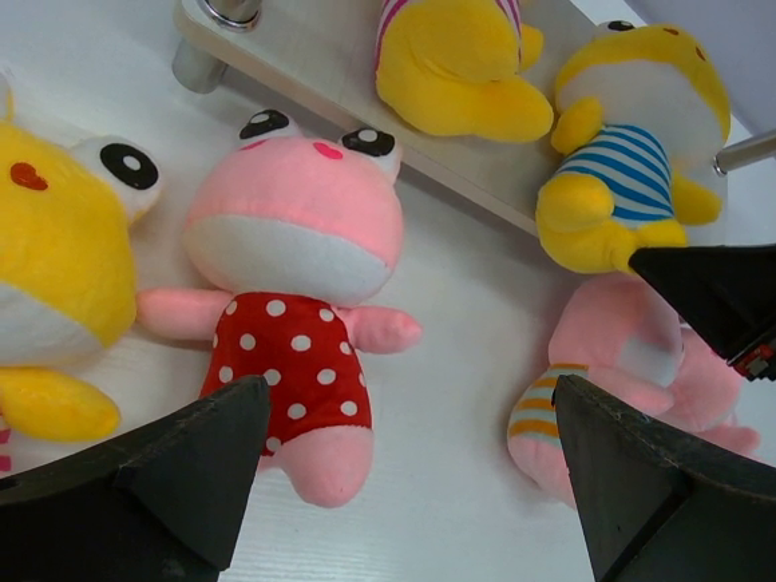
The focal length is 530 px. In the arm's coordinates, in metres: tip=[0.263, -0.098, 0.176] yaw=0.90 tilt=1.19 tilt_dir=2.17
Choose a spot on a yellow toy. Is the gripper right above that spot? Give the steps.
Yellow toy: pixel (47, 268)
Spot straight below the gripper: (281, 403)
Gap right in the image ≈ -0.089 m
Gap up in the image ≈ 0.043 m
Image right, in the arm's axes = (cos(yaw), sin(yaw)) = (cos(0.90), sin(0.90)) = (0.622, 0.783)
Image up, in the arm's axes = (-sin(yaw), cos(yaw)) = (-0.783, 0.622)
Move = gap right × image right + gap up × image up = -0.089 × (0.622, 0.783) + 0.043 × (-0.783, 0.622) = (-0.089, -0.043) m
Goal = tip + move = (0.263, -0.098) + (-0.089, -0.043) = (0.174, -0.141) m
Distance to move = √((-0.089)² + (-0.043)²) = 0.099 m
Lined up (within 0.02 m)? 0.099 ≥ 0.02, so no
